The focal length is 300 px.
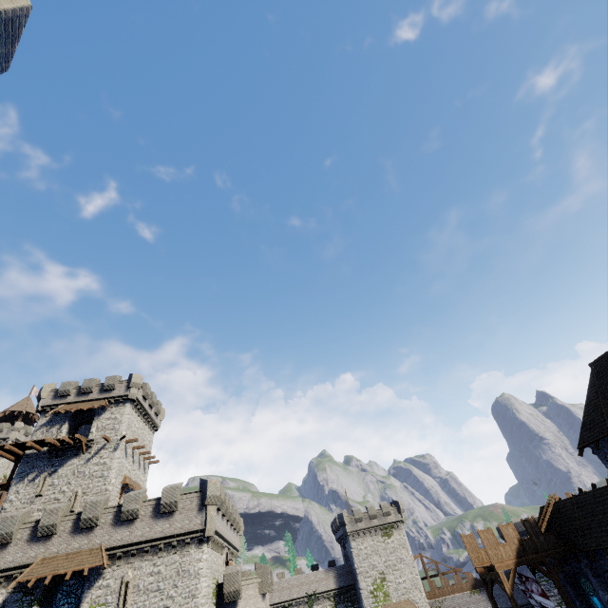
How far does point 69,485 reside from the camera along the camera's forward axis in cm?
3095

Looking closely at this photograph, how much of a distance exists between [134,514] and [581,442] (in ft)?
121

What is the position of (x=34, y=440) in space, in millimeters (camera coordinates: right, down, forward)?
(-28087, 14217, 31703)

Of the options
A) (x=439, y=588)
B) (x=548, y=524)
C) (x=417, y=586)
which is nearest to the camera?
(x=548, y=524)

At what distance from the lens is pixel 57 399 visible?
3653 centimetres

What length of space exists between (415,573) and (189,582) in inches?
1670

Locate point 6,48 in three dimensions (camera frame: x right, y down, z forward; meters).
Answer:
(-5.12, -4.39, 5.23)

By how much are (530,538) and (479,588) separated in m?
36.6

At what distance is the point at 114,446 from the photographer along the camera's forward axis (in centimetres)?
3372

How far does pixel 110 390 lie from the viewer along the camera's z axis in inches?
1479

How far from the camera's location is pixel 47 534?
23.5m

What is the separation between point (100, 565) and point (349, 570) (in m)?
42.9

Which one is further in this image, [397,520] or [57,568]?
[397,520]

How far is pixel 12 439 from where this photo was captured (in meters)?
62.1

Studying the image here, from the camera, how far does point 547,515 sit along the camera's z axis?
2619 cm

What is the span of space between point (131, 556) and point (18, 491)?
1698 cm

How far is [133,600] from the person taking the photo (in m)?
21.7

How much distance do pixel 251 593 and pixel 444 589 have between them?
40.2 meters

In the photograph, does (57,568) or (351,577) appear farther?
(351,577)

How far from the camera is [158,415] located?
4431 cm

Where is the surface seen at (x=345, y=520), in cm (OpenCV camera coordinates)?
(700, 3661, 5150)

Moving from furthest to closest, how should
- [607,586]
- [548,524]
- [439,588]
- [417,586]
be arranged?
1. [439,588]
2. [417,586]
3. [548,524]
4. [607,586]

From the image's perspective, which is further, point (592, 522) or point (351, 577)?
point (351, 577)
